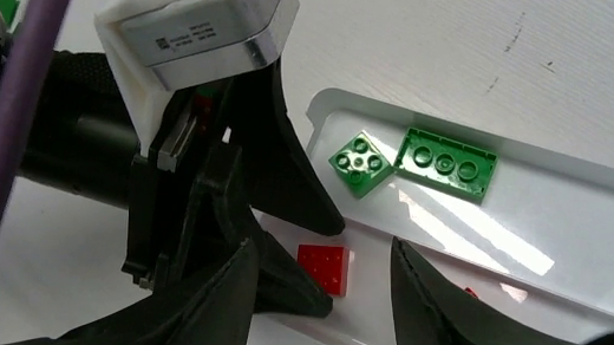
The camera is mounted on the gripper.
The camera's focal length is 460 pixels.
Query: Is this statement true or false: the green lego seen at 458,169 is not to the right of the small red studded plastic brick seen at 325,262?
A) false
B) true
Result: A)
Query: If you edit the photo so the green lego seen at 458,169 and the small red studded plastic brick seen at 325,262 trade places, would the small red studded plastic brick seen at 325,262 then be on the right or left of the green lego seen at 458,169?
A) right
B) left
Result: A)
